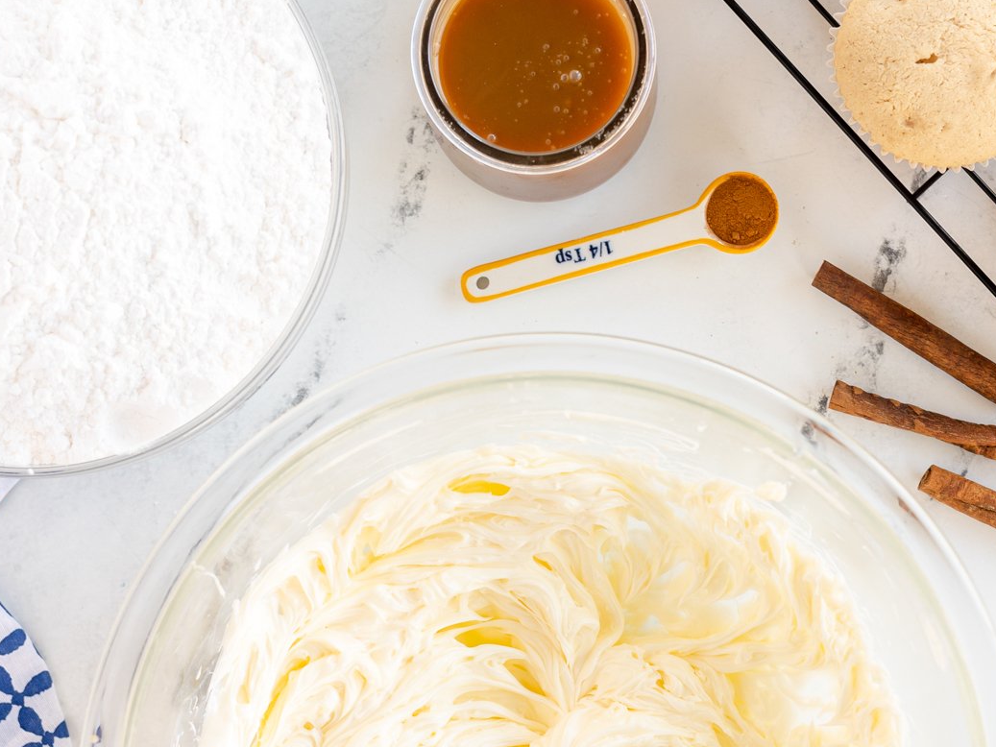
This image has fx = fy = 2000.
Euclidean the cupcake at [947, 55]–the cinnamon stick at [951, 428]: 0.113 m.
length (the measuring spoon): 0.100 m.
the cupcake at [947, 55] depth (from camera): 0.576 m.
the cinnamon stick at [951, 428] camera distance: 0.611 m.
